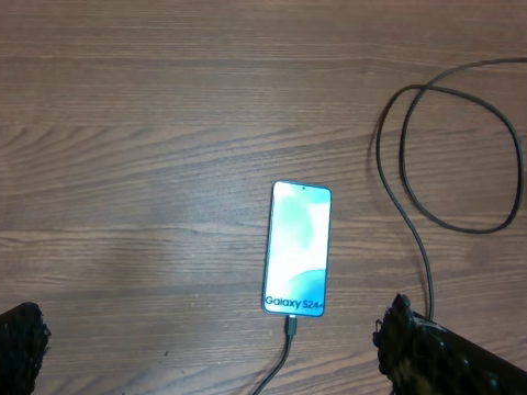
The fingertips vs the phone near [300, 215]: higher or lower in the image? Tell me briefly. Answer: The fingertips are lower in the image.
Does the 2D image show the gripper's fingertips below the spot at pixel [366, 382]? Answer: No.
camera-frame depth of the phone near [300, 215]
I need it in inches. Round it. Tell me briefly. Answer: Looks like 17 in.
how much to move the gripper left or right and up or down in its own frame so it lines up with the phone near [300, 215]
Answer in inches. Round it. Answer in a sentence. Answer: Go 4 in right and 6 in down.
